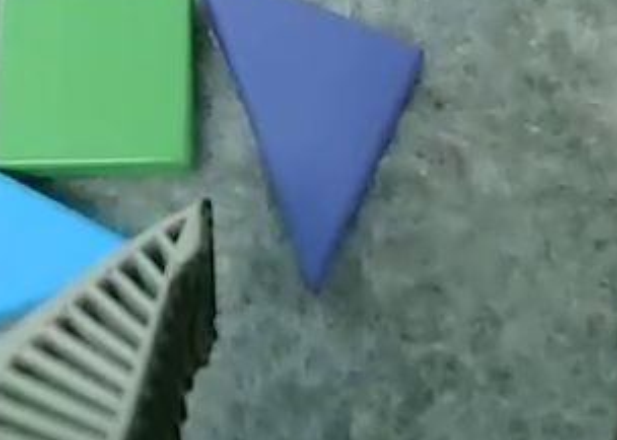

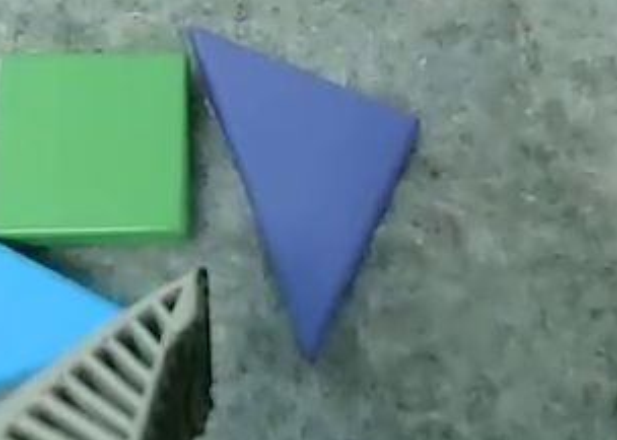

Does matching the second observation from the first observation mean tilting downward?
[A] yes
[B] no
[B]
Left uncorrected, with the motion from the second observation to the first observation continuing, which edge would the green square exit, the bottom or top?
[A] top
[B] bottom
[A]
